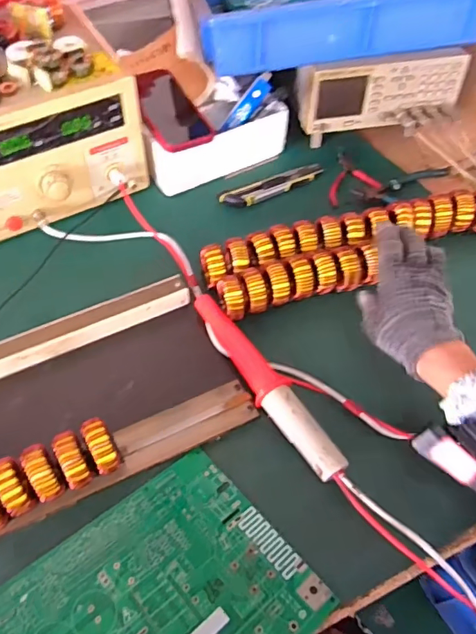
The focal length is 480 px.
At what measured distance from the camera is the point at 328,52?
689 millimetres

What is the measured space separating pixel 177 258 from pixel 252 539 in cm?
35.9

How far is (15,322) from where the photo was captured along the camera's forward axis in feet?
1.80

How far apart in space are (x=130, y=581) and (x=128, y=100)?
0.55 m

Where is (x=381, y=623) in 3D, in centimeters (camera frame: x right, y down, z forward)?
(28.5, 61.8, 95.3)

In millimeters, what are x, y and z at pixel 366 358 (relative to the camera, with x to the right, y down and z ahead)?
(147, 51, 575)

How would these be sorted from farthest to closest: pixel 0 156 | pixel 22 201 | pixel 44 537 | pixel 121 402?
1. pixel 22 201
2. pixel 0 156
3. pixel 121 402
4. pixel 44 537

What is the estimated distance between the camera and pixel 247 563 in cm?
40.2

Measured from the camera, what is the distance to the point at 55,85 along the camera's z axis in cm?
56.9

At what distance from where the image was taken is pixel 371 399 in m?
0.56

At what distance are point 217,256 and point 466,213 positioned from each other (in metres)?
0.32

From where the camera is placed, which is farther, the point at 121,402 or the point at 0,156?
the point at 0,156

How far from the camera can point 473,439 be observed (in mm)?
422

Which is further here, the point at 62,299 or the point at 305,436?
the point at 62,299

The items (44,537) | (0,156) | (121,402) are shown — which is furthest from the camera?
(0,156)

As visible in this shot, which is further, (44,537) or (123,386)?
(123,386)

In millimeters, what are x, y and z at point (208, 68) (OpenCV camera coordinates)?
(-45, -344, 690)

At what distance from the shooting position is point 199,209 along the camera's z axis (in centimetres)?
71.0

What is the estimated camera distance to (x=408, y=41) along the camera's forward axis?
2.325 feet

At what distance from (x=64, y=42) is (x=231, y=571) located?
24.94 inches

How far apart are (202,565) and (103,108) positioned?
1.754ft

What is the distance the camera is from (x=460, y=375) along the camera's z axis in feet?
1.37

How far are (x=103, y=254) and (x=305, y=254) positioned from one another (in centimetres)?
25.6
